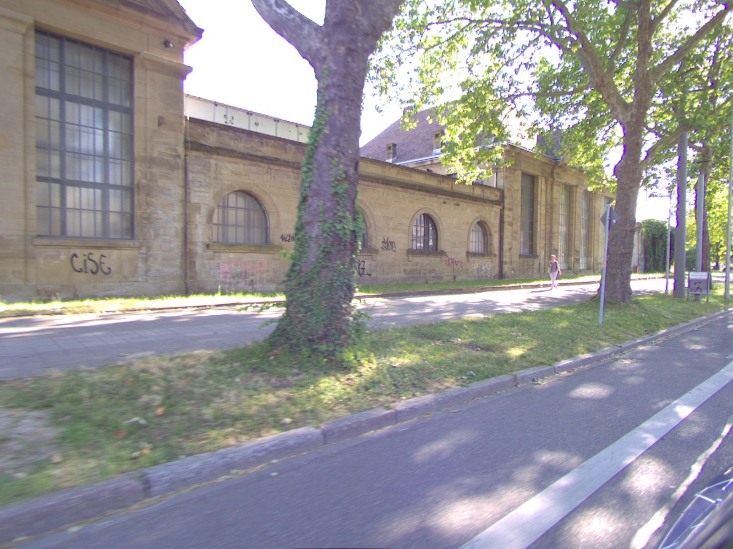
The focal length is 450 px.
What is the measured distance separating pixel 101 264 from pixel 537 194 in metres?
27.4

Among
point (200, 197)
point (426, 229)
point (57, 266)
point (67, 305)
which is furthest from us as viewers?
point (426, 229)

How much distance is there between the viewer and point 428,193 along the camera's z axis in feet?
74.8

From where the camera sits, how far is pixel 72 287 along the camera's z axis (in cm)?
1174

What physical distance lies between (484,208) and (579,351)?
62.1ft

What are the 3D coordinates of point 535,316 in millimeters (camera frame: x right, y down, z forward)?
(4314, 1027, 11831)

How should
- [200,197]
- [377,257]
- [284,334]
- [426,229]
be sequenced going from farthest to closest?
[426,229] > [377,257] > [200,197] > [284,334]

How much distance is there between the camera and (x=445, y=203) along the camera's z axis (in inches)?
935

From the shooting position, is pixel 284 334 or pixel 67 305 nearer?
pixel 284 334

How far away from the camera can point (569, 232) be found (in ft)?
115

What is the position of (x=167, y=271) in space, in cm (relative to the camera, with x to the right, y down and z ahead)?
(-604, -9, 1352)

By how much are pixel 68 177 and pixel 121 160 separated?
5.16ft

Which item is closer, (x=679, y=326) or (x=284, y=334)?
(x=284, y=334)

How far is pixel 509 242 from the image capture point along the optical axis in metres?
28.3

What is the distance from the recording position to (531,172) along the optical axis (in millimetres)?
30935

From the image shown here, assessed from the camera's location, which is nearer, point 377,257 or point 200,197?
point 200,197

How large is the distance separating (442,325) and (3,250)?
34.8 ft

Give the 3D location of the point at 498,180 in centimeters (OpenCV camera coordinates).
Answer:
(804, -556, 2817)

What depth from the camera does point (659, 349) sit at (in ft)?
31.3

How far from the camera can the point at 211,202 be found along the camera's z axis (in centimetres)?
1465

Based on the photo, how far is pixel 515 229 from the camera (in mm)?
28973

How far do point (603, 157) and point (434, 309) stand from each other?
18206 millimetres

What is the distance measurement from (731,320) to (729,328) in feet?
6.53
